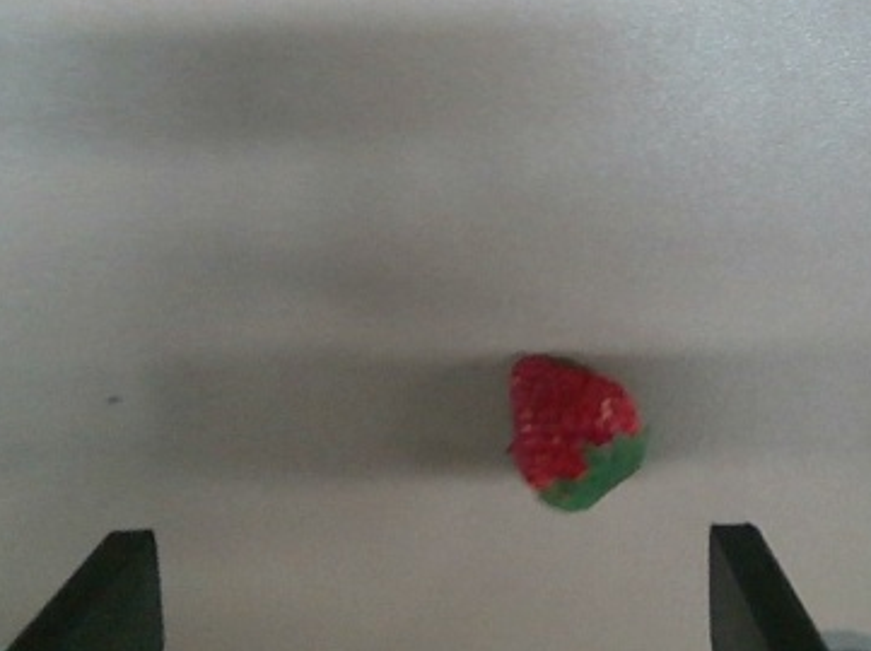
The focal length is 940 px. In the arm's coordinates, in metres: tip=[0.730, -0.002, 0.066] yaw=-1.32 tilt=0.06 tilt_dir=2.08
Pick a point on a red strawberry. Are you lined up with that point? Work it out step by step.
Red strawberry: pixel (580, 435)
Spot straight below the gripper: (468, 396)
Gap right in the image: about 0.027 m
Gap up in the image: about 0.000 m
Image right, in the arm's axes = (cos(yaw), sin(yaw)) = (cos(-1.32), sin(-1.32)) = (0.248, -0.969)
Image up, in the arm's axes = (-sin(yaw), cos(yaw)) = (0.969, 0.248)
Move = gap right * image right + gap up * image up = 0.027 * (0.248, -0.969) + 0.000 * (0.969, 0.248) = (0.007, -0.026) m
Goal = tip + move = (0.730, -0.002) + (0.007, -0.026) = (0.737, -0.028) m
Distance to move = sqrt(0.007^2 + (-0.026)^2) = 0.027 m
Lined up (within 0.02 m)? 0.027 >= 0.02, so no
